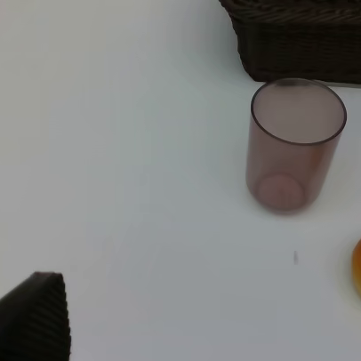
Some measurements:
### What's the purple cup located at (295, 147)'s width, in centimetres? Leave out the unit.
6.5

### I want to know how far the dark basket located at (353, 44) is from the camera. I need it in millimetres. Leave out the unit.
498

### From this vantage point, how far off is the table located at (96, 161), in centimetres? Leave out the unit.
48.7

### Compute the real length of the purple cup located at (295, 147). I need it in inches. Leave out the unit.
4.4

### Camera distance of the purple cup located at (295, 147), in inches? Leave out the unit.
14.9

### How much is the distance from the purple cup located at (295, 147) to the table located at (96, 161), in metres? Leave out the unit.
0.196

